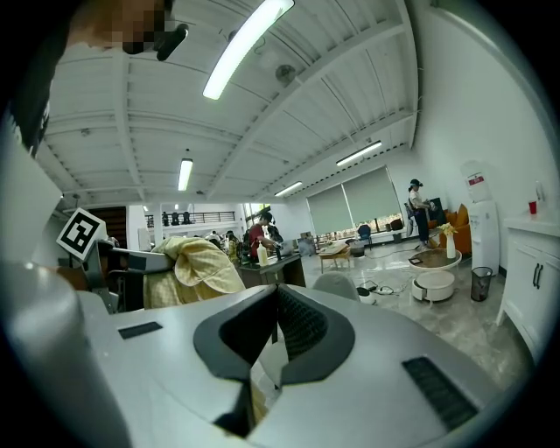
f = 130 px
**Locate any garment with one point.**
x=197, y=267

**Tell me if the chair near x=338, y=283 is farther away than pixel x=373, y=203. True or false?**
False

